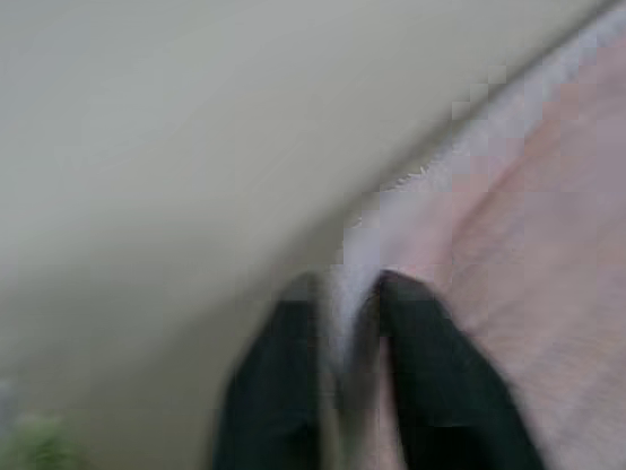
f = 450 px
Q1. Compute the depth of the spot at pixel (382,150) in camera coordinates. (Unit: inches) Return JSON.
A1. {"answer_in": 5.4}

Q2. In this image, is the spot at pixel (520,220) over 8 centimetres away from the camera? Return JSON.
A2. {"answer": true}

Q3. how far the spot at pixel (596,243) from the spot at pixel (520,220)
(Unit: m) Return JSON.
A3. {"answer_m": 0.020}

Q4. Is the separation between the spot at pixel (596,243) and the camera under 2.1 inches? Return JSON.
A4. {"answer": false}

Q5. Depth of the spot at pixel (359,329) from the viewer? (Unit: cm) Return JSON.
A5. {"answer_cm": 8.3}

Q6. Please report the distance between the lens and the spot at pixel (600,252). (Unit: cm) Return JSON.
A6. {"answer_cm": 11.4}

